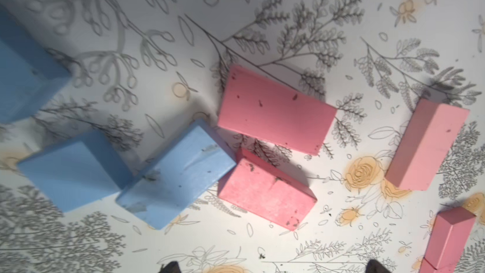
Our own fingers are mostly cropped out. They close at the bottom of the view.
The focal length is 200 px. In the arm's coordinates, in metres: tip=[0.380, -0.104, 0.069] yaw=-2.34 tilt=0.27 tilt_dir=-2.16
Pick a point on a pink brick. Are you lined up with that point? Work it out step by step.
Pink brick: at (256, 187)
Going straight down, the gripper lands at: (255, 217)
Offset right in the image ≈ 0.002 m
Offset up in the image ≈ 0.021 m
Image right, in the arm's axes = (cos(yaw), sin(yaw)) = (cos(-2.34), sin(-2.34)) = (-0.696, -0.718)
Image up, in the arm's axes = (-sin(yaw), cos(yaw)) = (0.718, -0.696)
Move = offset right * image right + offset up * image up = 0.002 * (-0.696, -0.718) + 0.021 * (0.718, -0.696) = (0.014, -0.016) m
New position = tip + move = (0.380, -0.104) + (0.014, -0.016) = (0.394, -0.120) m
Distance to move = sqrt(0.014^2 + (-0.016)^2) = 0.021 m
Lined up (within 0.02 m)? 0.021 >= 0.02, so no
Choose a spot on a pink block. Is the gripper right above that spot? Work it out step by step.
Pink block: at (266, 111)
Going straight down, the gripper lands at: (255, 217)
Offset right in the image ≈ 0.007 m
Offset up in the image ≈ 0.064 m
Image right, in the arm's axes = (cos(yaw), sin(yaw)) = (cos(-2.34), sin(-2.34)) = (-0.696, -0.718)
Image up, in the arm's axes = (-sin(yaw), cos(yaw)) = (0.718, -0.696)
Move = offset right * image right + offset up * image up = 0.007 * (-0.696, -0.718) + 0.064 * (0.718, -0.696) = (0.041, -0.050) m
New position = tip + move = (0.380, -0.104) + (0.041, -0.050) = (0.421, -0.154) m
Distance to move = sqrt(0.041^2 + (-0.050)^2) = 0.065 m
Lined up (within 0.02 m)? 0.065 >= 0.02, so no
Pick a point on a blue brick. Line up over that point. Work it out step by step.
Blue brick: at (196, 160)
Going straight down, the gripper lands at: (255, 217)
Offset right in the image ≈ -0.030 m
Offset up in the image ≈ 0.042 m
Image right, in the arm's axes = (cos(yaw), sin(yaw)) = (cos(-2.34), sin(-2.34)) = (-0.696, -0.718)
Image up, in the arm's axes = (-sin(yaw), cos(yaw)) = (0.718, -0.696)
Move = offset right * image right + offset up * image up = -0.030 * (-0.696, -0.718) + 0.042 * (0.718, -0.696) = (0.051, -0.008) m
New position = tip + move = (0.380, -0.104) + (0.051, -0.008) = (0.431, -0.112) m
Distance to move = sqrt(0.051^2 + (-0.008)^2) = 0.052 m
Lined up to begin with (within 0.02 m)? 0.052 >= 0.02, so no
